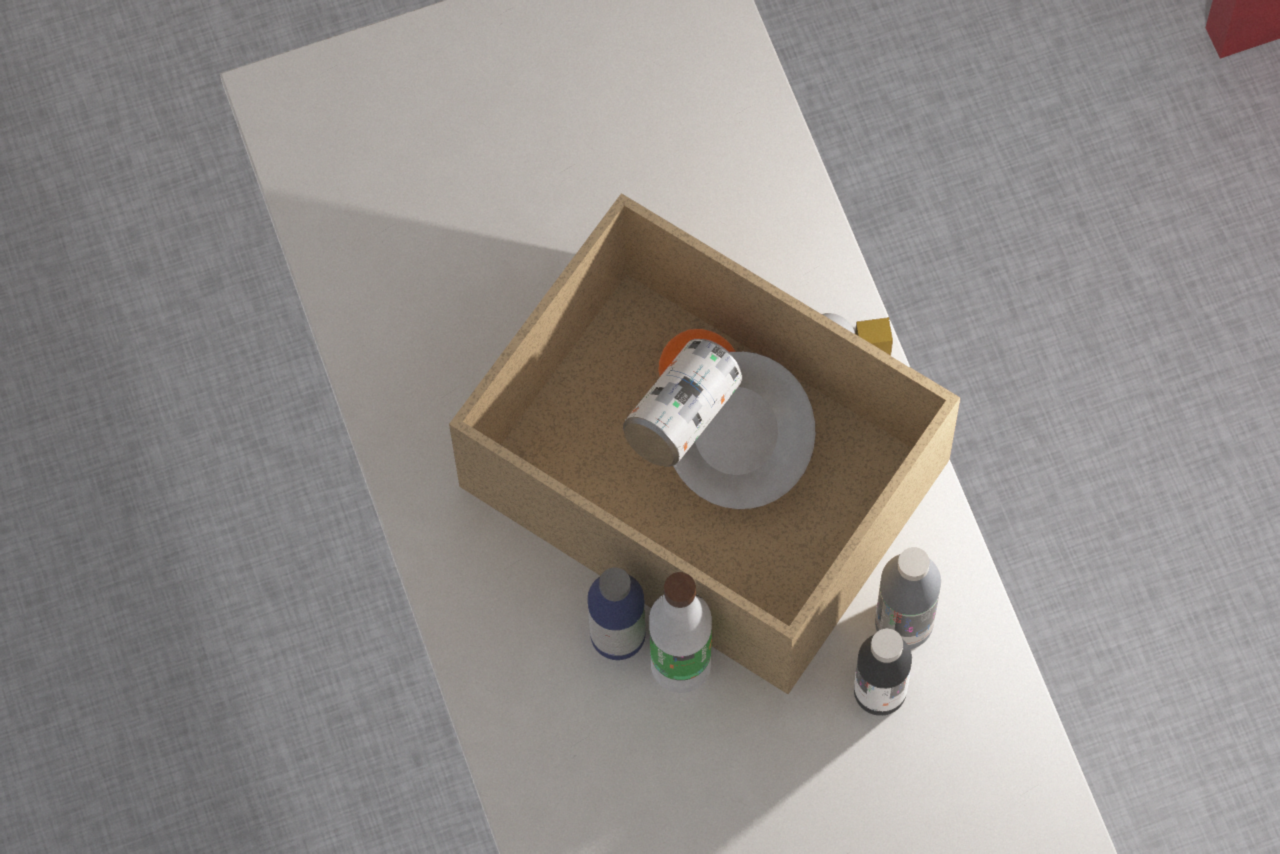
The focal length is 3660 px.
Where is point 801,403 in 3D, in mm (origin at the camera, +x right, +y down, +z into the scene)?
(163, -24, 3696)

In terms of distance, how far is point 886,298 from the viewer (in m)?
4.641

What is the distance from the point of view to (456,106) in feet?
12.764

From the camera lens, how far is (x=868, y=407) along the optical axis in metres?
3.712

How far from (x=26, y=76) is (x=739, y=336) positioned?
4.614ft

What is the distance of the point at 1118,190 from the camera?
15.397ft

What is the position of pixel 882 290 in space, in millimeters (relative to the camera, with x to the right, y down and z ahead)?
(308, -173, 4645)

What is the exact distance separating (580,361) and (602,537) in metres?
0.266

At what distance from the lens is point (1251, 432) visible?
4.565 m

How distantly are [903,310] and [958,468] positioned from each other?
8.83 inches

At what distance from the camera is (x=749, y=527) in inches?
145.79

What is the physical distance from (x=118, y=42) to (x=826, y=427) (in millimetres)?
1458

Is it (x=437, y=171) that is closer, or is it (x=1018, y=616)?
(x=437, y=171)

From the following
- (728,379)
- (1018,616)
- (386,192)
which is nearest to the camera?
(728,379)

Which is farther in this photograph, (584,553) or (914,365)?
(914,365)

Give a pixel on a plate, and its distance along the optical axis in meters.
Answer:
[753,439], 3.694 meters

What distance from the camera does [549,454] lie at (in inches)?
147.09

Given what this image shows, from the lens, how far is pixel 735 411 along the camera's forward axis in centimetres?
369.0
